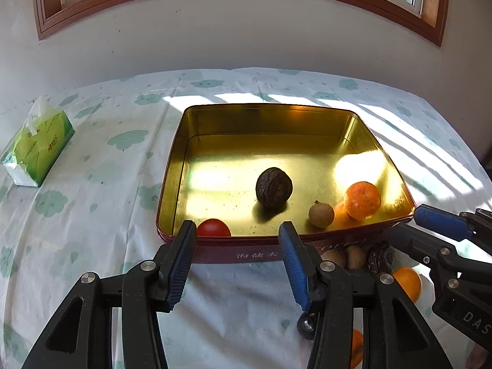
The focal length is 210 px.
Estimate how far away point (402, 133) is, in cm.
31.5
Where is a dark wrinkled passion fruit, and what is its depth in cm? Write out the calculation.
Location: (274, 185)
Edges: (259, 201), (286, 174)
Size in the image = √((286 − 259)² + (201 − 174)²) = 38 px
True size ≈ 3.7 cm
Depth = focal length × true size ÷ size in the image = 210 × 3.7 ÷ 38 = 20.4 cm
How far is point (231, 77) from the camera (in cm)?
42.8
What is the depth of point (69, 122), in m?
0.281
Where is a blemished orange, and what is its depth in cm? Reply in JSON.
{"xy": [363, 197], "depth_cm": 17.7}
